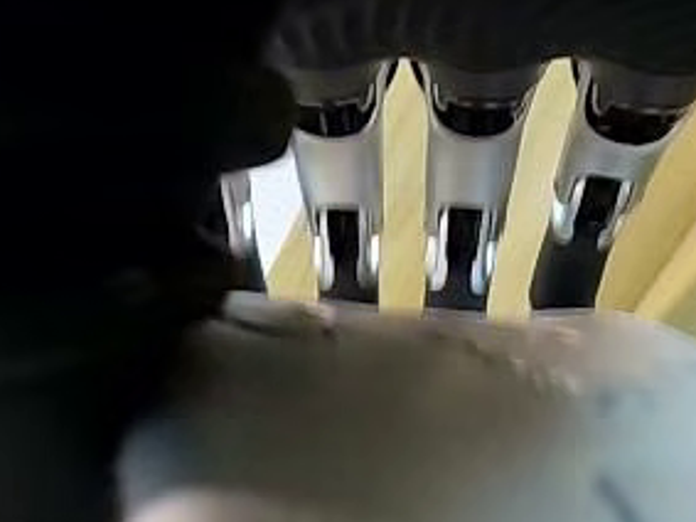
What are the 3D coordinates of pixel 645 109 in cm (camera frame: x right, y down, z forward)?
(4.1, -2.1, 10.3)

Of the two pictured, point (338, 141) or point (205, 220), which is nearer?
point (205, 220)

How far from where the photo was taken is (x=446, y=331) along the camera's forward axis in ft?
0.28

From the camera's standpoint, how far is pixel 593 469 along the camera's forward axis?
0.238 feet

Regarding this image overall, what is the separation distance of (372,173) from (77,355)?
7.7 cm

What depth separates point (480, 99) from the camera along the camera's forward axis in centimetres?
10.5

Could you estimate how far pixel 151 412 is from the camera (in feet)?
0.22

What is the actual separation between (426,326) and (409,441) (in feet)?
0.06

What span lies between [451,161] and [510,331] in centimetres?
4.3

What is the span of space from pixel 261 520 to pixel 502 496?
2.3 centimetres

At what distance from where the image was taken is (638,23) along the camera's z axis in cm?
7.7

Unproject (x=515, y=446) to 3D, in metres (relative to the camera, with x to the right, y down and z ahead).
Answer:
(0.017, 0.019, 0.072)

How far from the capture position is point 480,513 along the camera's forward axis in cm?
6.6

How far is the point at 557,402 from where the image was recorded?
0.259ft

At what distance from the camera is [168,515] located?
2.41 inches

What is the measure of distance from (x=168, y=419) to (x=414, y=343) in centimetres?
2.8

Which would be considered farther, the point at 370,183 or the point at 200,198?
the point at 370,183

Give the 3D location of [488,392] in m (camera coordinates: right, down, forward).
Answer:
(0.015, 0.014, 0.077)

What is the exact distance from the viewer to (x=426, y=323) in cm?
8.6

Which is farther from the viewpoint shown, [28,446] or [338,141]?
[338,141]
